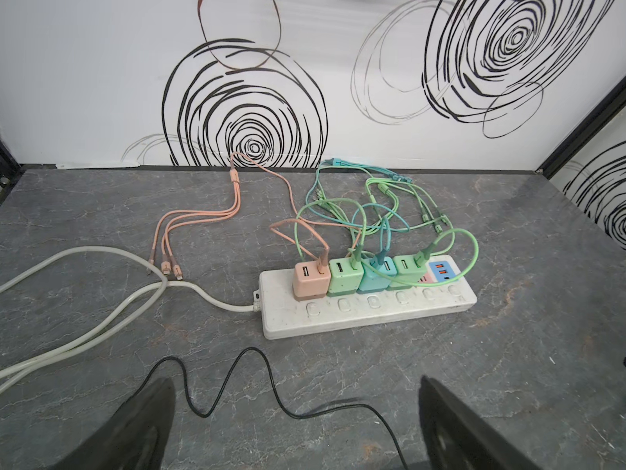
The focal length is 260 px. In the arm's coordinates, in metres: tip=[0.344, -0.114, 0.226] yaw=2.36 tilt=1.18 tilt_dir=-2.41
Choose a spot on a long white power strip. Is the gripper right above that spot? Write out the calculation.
Long white power strip: at (366, 313)
Where the gripper would land: (265, 448)
Gap right in the picture ≈ 0.119 m
Gap up in the picture ≈ 0.126 m
Picture right, in the arm's axes = (cos(yaw), sin(yaw)) = (cos(2.36), sin(2.36)) = (-0.710, 0.704)
Picture up, in the arm's axes = (-sin(yaw), cos(yaw)) = (-0.704, -0.710)
Move = gap right × picture right + gap up × picture up = 0.119 × (-0.710, 0.704) + 0.126 × (-0.704, -0.710) = (-0.173, -0.006) m
Target = tip + move = (0.344, -0.114) + (-0.173, -0.006) = (0.171, -0.120) m
Length of the move = √((-0.173)² + (-0.006)²) = 0.173 m
Lined up (within 0.02 m)? 0.173 ≥ 0.02, so no
